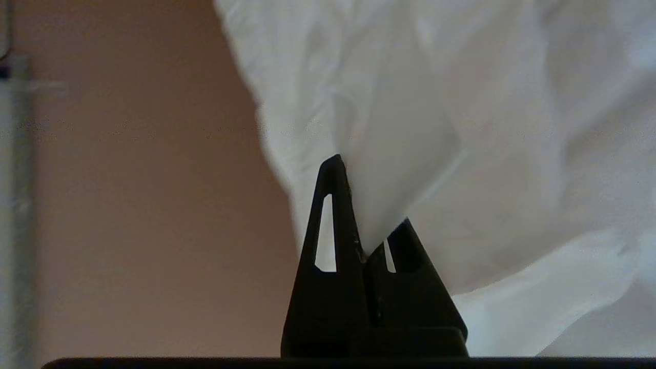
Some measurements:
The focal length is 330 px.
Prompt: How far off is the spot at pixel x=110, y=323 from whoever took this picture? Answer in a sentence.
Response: In camera coordinates, the spot at pixel x=110, y=323 has a depth of 101 centimetres.

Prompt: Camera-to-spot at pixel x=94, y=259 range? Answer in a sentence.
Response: Measured from the camera, the spot at pixel x=94, y=259 is 99 centimetres away.

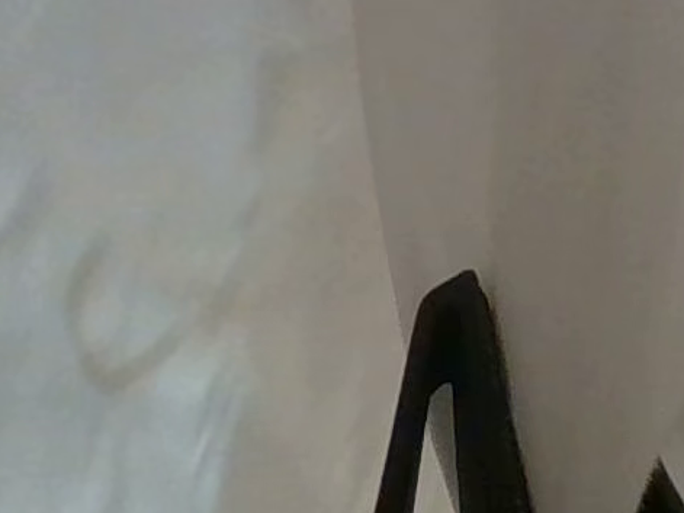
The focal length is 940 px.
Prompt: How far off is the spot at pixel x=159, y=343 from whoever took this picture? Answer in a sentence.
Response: In camera coordinates, the spot at pixel x=159, y=343 has a depth of 31 centimetres.

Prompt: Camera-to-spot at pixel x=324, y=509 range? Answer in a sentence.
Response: Measured from the camera, the spot at pixel x=324, y=509 is 28 centimetres away.

